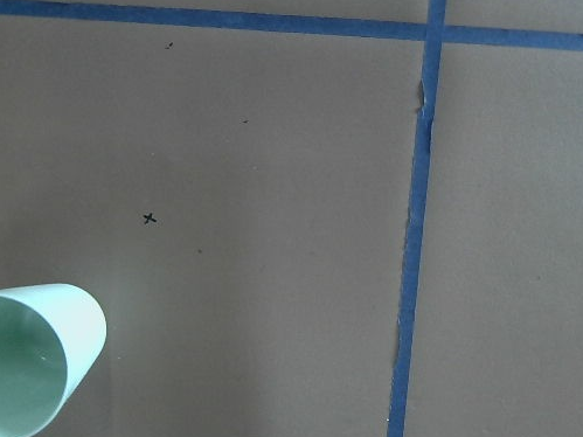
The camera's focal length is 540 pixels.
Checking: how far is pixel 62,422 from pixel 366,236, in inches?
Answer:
9.0 in
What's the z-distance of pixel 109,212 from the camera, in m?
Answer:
0.333 m
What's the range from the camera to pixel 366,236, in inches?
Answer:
13.1 in
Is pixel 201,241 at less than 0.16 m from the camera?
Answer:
No
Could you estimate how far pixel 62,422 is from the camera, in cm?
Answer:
34.1 cm
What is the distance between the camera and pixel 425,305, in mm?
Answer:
334 mm
